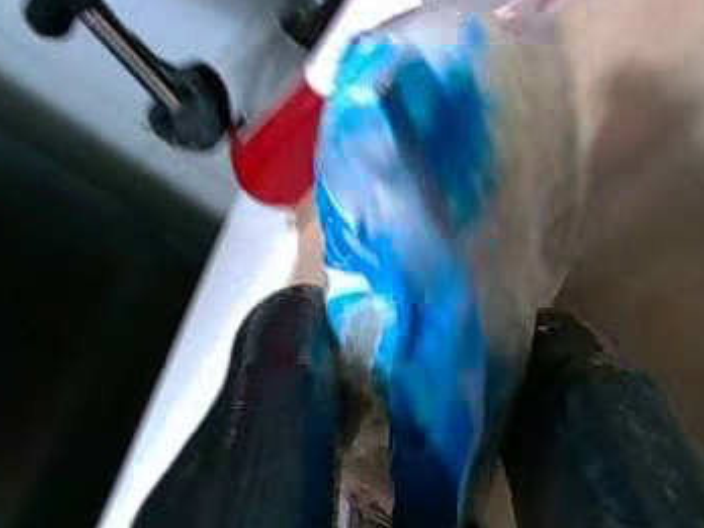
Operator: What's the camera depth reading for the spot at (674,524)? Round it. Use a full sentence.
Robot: The spot at (674,524) has a depth from the camera of 6 centimeters.
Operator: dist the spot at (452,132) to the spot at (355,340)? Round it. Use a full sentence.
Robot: distance from the spot at (452,132) to the spot at (355,340) is roughly 2 centimeters
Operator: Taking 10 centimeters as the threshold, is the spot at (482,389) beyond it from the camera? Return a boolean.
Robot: false
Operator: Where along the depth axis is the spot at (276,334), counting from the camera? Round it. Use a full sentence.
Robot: The camera sees the spot at (276,334) at a depth of 8 centimeters.
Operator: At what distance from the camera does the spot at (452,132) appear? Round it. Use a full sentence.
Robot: The depth of the spot at (452,132) is 8 centimeters.
